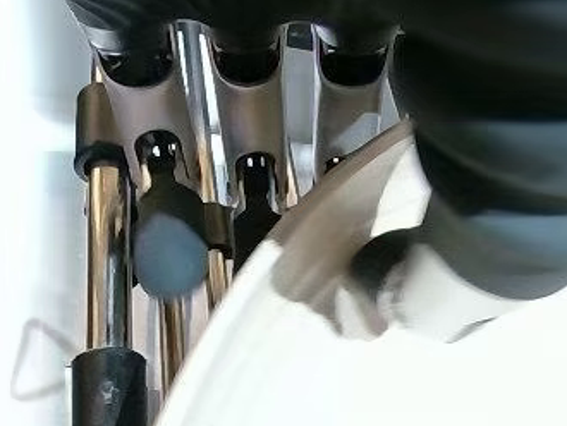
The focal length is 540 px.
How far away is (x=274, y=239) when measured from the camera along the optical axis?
10.2 cm

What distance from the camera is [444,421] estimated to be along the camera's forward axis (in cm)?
12.7

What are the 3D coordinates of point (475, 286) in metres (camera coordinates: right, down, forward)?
(0.031, 0.012, 0.085)

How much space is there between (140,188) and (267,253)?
46 millimetres

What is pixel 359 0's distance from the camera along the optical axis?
0.233 ft

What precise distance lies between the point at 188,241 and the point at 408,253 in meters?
0.05

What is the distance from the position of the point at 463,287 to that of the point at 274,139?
6.5cm

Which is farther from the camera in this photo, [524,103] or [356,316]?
[356,316]

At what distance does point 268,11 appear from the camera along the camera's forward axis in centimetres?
8.4

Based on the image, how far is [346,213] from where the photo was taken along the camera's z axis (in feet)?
0.37

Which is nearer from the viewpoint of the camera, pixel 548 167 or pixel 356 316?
pixel 548 167

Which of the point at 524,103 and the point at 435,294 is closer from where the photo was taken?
the point at 524,103

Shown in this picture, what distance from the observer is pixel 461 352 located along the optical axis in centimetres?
13.2

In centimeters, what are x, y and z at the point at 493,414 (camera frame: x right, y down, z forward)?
(5.4, 5.2, 13.2)

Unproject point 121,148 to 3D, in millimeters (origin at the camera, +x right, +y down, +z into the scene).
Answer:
(-41, -16, 139)

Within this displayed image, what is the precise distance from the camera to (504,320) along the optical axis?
5.42 inches

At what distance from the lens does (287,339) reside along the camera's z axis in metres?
0.11

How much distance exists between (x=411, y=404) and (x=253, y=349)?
0.05 metres

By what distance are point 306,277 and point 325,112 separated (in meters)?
0.04

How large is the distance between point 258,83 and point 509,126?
0.249ft

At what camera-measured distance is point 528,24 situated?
5.0 cm
